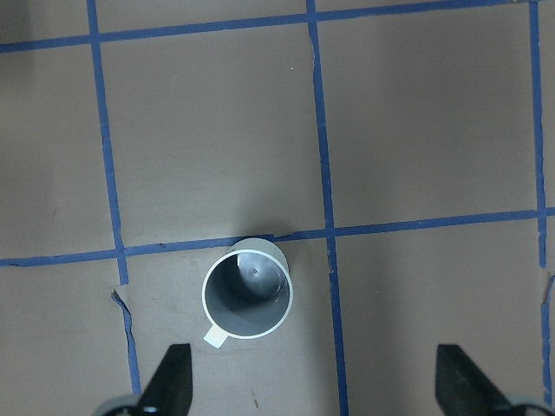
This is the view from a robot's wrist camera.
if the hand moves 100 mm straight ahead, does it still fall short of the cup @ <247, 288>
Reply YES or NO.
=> YES.
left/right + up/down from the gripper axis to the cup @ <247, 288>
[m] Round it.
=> Left 0.05 m, down 0.07 m.
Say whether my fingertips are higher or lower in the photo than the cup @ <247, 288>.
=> Lower.
